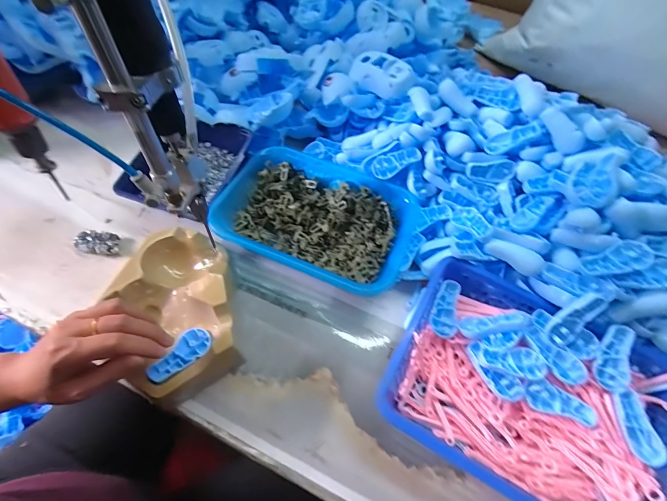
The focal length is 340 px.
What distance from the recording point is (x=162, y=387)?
0.35 m

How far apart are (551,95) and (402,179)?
24.3cm

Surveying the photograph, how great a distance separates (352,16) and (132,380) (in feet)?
2.20

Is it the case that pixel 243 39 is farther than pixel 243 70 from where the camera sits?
Yes

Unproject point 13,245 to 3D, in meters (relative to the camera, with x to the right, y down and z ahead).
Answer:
(-0.452, -0.007, 0.479)

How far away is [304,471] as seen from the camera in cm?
34.5

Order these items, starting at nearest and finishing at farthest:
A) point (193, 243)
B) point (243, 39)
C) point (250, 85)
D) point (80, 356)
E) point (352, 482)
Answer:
point (80, 356)
point (352, 482)
point (193, 243)
point (250, 85)
point (243, 39)

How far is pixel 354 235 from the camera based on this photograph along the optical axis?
46.9 cm

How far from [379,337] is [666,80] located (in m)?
0.66

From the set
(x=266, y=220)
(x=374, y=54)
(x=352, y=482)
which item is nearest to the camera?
(x=352, y=482)

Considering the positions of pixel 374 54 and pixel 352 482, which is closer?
pixel 352 482

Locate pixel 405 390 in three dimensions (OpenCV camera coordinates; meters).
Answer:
(0.080, 0.154, 0.373)

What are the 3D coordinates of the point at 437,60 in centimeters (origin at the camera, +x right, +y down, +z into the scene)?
(19.2, -35.1, 62.6)

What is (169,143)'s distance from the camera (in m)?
0.25

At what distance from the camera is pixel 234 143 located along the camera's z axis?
0.54 meters

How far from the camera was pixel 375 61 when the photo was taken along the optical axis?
54.6cm

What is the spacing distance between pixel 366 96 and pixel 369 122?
1.55 inches

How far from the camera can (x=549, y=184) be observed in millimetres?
445

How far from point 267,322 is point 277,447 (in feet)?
0.46

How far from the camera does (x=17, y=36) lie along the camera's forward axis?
556mm

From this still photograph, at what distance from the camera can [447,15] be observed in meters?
0.70

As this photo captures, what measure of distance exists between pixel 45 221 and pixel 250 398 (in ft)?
1.34
